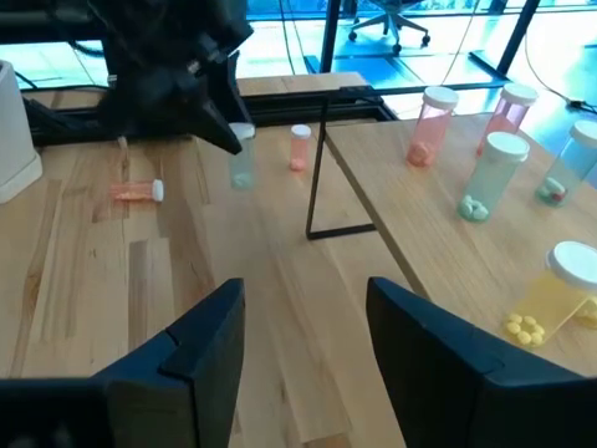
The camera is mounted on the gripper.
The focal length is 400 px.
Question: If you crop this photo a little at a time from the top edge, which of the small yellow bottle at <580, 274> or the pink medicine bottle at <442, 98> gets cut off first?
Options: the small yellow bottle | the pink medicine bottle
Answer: the pink medicine bottle

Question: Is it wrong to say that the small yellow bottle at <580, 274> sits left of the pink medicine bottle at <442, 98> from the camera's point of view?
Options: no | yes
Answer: yes

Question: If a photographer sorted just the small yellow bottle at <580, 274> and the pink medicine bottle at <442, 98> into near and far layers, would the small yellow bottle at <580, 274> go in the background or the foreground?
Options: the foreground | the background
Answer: the foreground

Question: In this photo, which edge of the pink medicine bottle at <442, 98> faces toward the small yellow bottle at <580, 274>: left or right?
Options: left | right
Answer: right

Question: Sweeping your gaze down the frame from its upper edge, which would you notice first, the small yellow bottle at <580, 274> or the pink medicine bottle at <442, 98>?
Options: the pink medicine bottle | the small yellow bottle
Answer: the pink medicine bottle

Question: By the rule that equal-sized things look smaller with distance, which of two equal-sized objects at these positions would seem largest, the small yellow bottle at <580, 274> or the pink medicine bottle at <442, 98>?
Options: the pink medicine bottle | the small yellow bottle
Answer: the small yellow bottle

